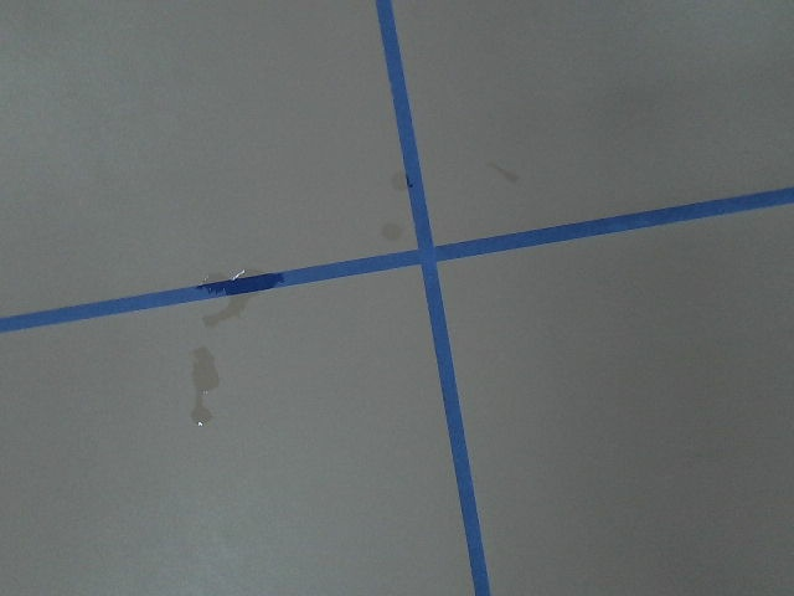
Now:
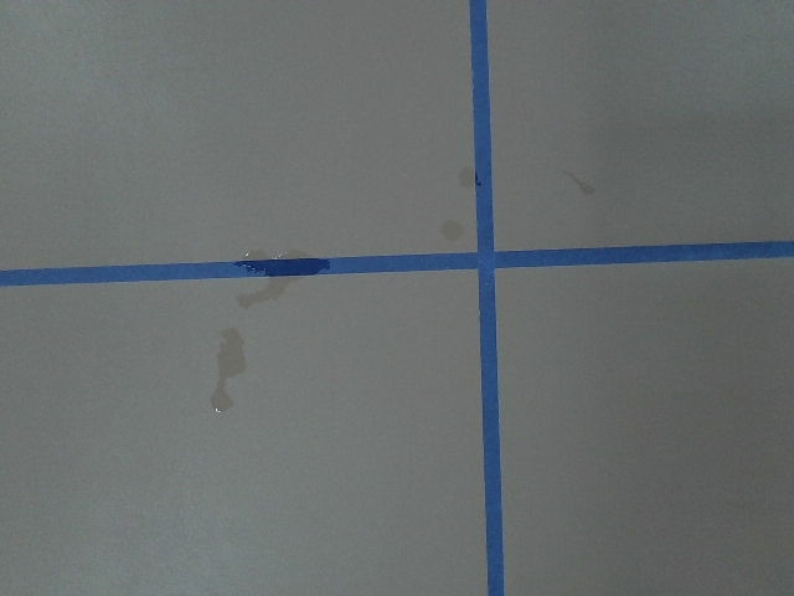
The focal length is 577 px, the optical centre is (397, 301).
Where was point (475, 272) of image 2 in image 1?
[419, 268]
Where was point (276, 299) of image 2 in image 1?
[238, 316]
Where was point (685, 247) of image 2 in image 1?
[611, 220]
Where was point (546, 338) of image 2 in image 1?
[492, 321]
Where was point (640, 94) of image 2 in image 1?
[551, 82]
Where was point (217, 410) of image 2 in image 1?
[199, 423]
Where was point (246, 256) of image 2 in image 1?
[205, 279]
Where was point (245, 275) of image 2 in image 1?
[206, 297]
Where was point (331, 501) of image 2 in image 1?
[314, 495]
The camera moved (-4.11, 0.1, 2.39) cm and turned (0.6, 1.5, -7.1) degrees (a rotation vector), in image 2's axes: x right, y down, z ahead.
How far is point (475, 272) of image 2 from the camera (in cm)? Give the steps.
In image 1: (419, 268)
Lens distortion: small
With the camera's turn undone = (419, 268) rotated by (-0.6, -1.5, 7.1) degrees = (407, 276)
Parallax in x = 407 − 475 = -68 px
Pixels from centre = 407 − 397 = 10 px
Depth = (focal length × move right − pixels from centre × move ahead) ÷ parallax = (577 × (-4.11) − 10 × 2.39) ÷ (-68) = (-2371.47 − 23.9) ÷ (-68) = -2395.37 ÷ (-68) = 35.2 cm
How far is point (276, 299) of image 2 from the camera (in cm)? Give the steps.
In image 1: (238, 316)
Lens distortion: small
With the camera's turn undone = (238, 316) rotated by (-0.6, -1.5, 7.1) degrees = (221, 301)
Parallax in x = 221 − 276 = -55 px
Pixels from centre = 221 − 397 = -176 px
Depth = (focal length × move right − pixels from centre × move ahead) ÷ parallax = (577 × (-4.11) − (-176) × 2.39) ÷ (-55) = (-2371.47 − (-420.64)) ÷ (-55) = -1950.83 ÷ (-55) = 35.5 cm
